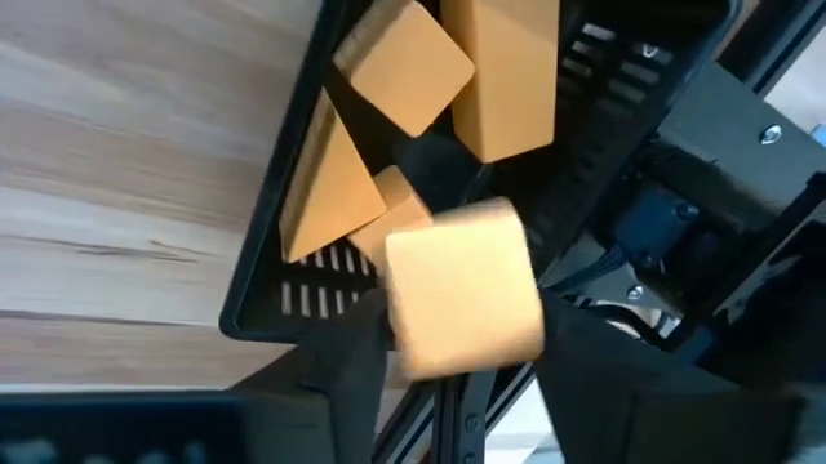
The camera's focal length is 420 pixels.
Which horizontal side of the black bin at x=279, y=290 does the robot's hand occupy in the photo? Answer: right
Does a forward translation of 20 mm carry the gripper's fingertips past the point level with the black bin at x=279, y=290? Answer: nope
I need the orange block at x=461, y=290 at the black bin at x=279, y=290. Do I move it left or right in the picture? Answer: left
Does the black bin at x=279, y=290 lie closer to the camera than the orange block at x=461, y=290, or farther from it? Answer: farther
